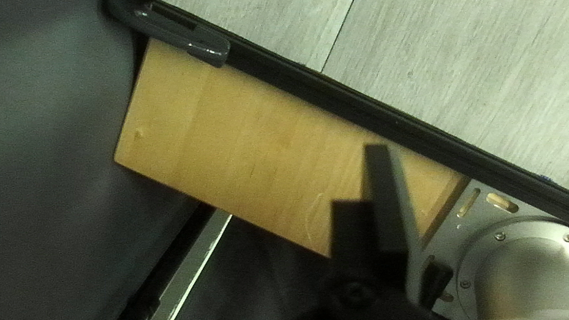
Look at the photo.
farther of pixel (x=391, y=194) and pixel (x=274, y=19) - pixel (x=274, y=19)
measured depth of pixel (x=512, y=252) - 0.52 m
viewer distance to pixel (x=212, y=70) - 0.47 m
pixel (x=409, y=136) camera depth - 0.53 m
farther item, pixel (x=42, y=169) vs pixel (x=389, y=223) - pixel (x=42, y=169)
